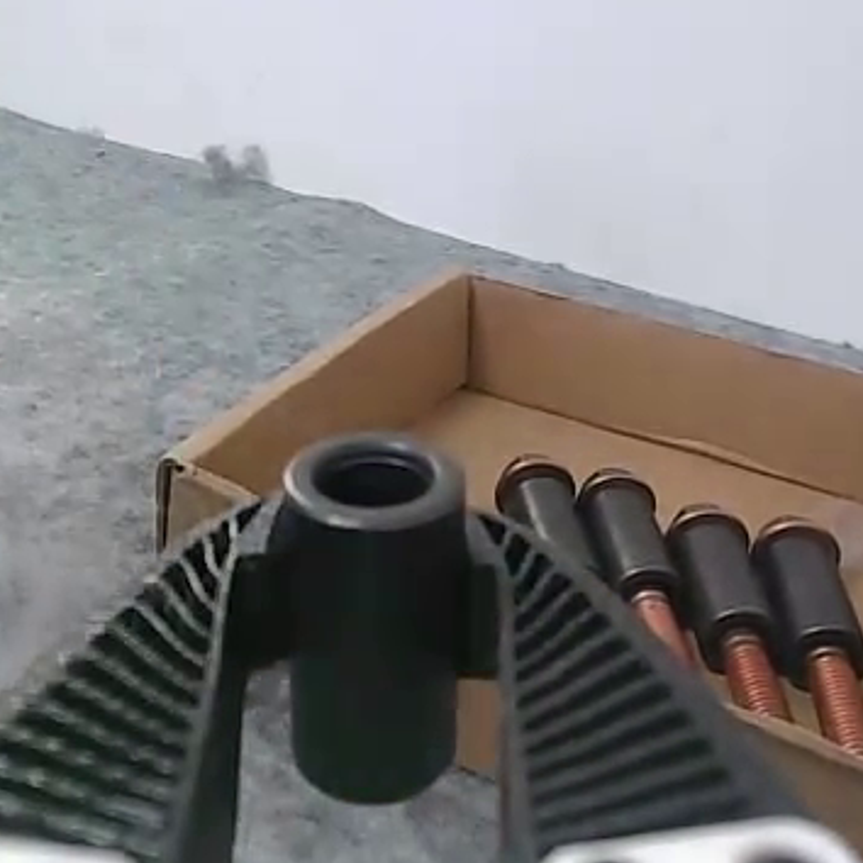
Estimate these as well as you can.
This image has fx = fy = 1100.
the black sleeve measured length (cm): 3.9
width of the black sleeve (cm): 2.0
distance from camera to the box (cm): 33.4
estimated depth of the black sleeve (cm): 10.9
